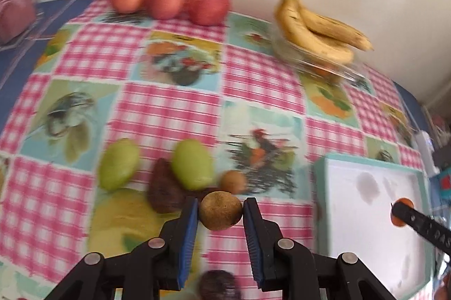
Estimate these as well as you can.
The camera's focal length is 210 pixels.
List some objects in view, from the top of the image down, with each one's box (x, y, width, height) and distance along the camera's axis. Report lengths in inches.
1. yellow banana: [299, 3, 74, 48]; 11.1 in
2. green fruit: [98, 138, 42, 53]; 6.7 in
3. green fruit: [171, 139, 44, 51]; 7.3 in

